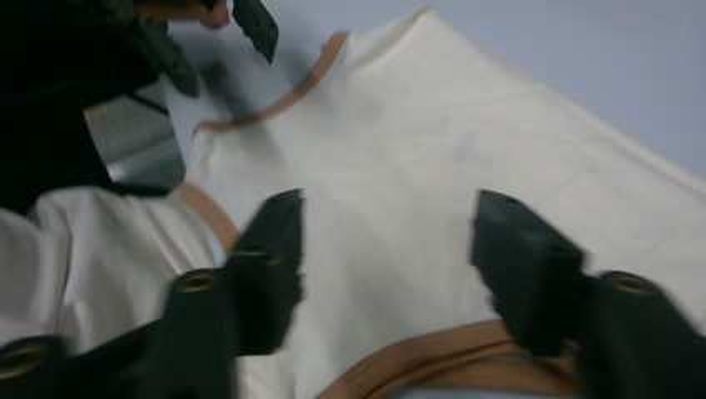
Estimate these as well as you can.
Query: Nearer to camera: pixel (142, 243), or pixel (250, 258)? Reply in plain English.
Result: Of pixel (142, 243) and pixel (250, 258), the shallower in depth is pixel (250, 258).
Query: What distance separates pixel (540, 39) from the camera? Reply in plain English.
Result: Looking through the camera, pixel (540, 39) is about 10.6 inches away.
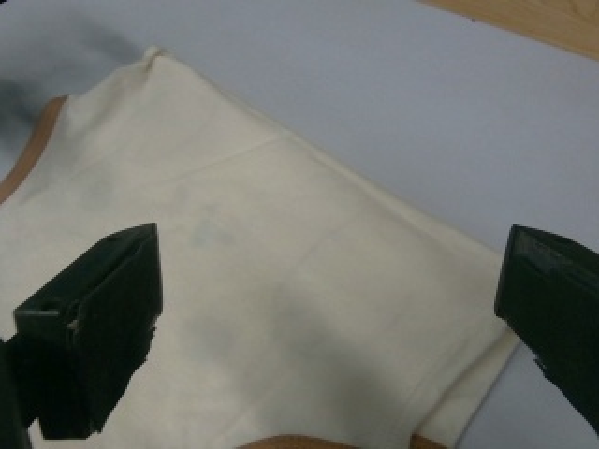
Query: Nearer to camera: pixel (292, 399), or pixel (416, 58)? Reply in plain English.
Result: Of pixel (292, 399) and pixel (416, 58), the shallower in depth is pixel (292, 399).
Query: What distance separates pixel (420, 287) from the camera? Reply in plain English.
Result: Looking through the camera, pixel (420, 287) is about 6.7 inches away.
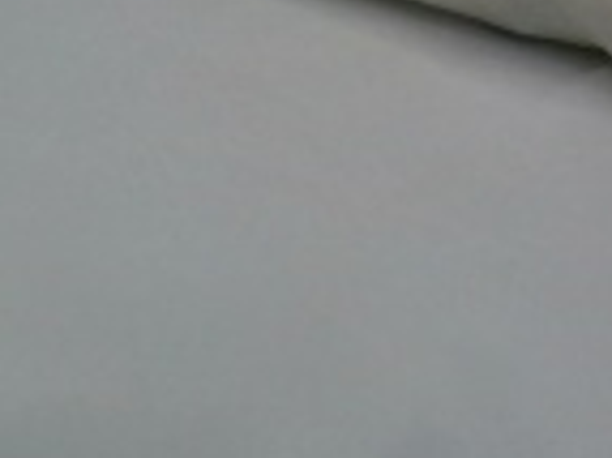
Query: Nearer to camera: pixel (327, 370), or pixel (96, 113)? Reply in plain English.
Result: Of pixel (327, 370) and pixel (96, 113), the shallower in depth is pixel (327, 370).
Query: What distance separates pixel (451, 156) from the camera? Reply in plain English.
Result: Looking through the camera, pixel (451, 156) is about 8.7 inches away.
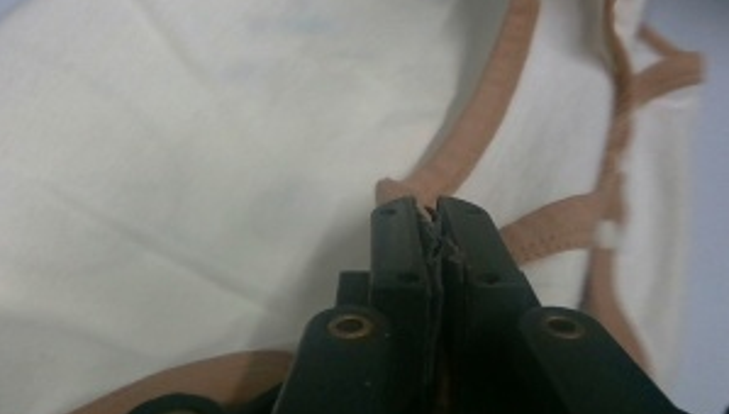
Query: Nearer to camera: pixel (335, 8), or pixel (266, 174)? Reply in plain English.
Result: Of pixel (335, 8) and pixel (266, 174), the shallower in depth is pixel (266, 174).
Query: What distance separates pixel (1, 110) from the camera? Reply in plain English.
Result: Looking through the camera, pixel (1, 110) is about 5.7 inches away.
